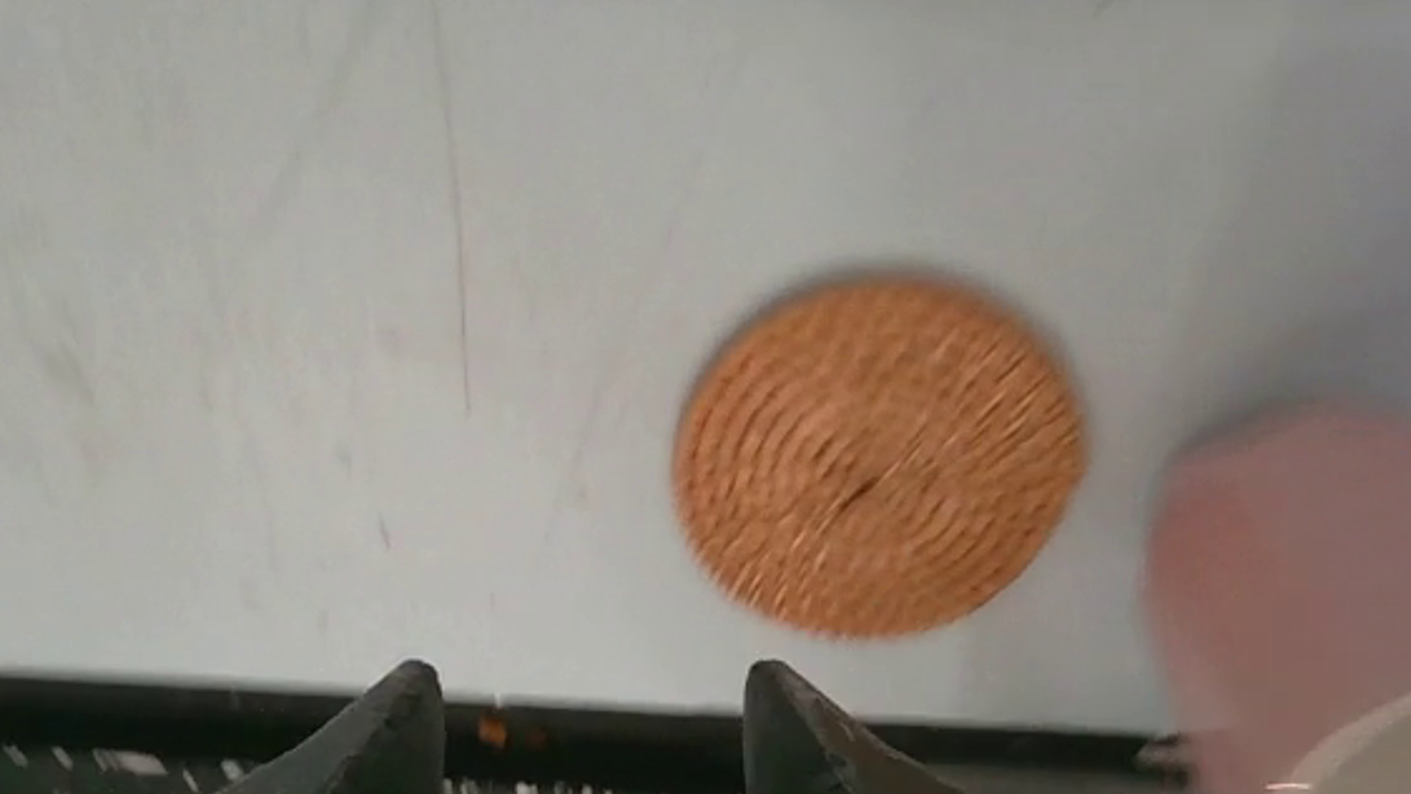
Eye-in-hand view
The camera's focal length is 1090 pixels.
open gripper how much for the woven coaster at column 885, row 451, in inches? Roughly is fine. 4 in
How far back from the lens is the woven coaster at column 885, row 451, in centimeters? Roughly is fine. 27 cm
